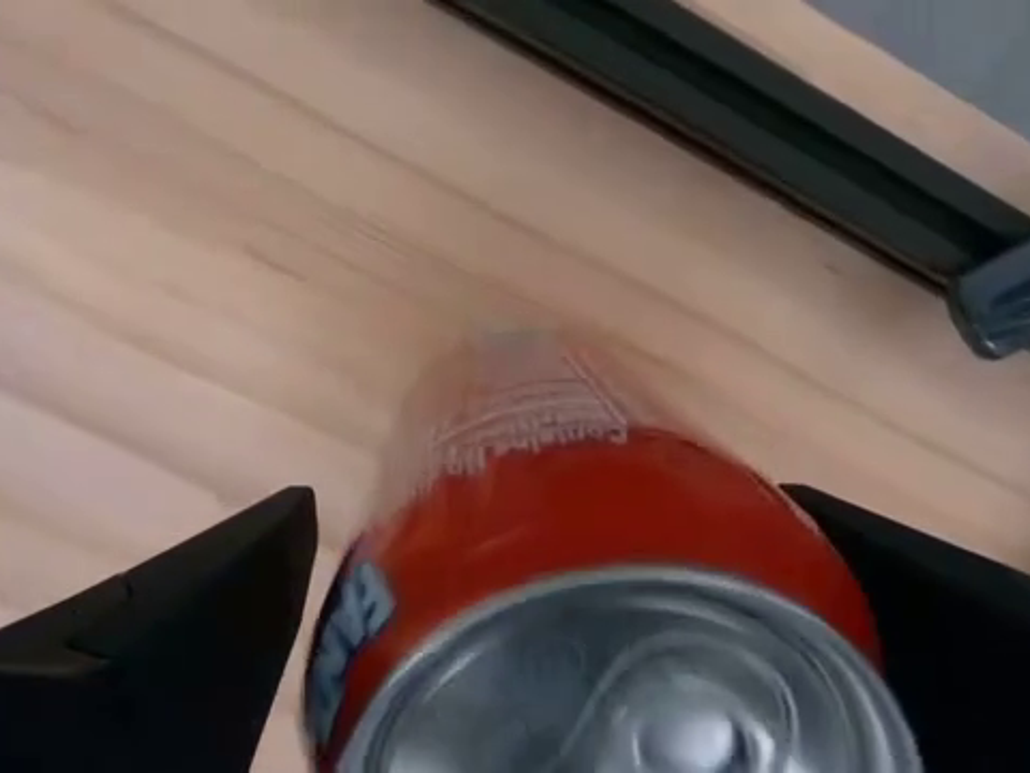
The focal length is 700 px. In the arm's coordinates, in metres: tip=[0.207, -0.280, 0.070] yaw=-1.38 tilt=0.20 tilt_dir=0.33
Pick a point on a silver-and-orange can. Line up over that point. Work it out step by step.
Silver-and-orange can: pixel (599, 615)
Going straight down, the gripper lands at: (554, 508)
Gap right in the picture ~ 0.001 m
Gap up in the picture ~ 0.007 m, after correcting for the viewing angle (in raw pixels, the point is below the landing spot)
Picture right, in the arm's axes = (cos(yaw), sin(yaw)) = (cos(-1.38), sin(-1.38)) = (0.190, -0.982)
Picture up, in the arm's axes = (-sin(yaw), cos(yaw)) = (0.982, 0.190)
Move = gap right * picture right + gap up * picture up = 0.001 * (0.190, -0.982) + 0.007 * (0.982, 0.190) = (0.007, 0.000) m
Goal = tip + move = (0.207, -0.280) + (0.007, 0.000) = (0.214, -0.280) m
Distance to move = sqrt(0.007**2 + 0.000**2) = 0.007 m
Lined up to begin with (within 0.02 m)? 0.007 < 0.02, so yes
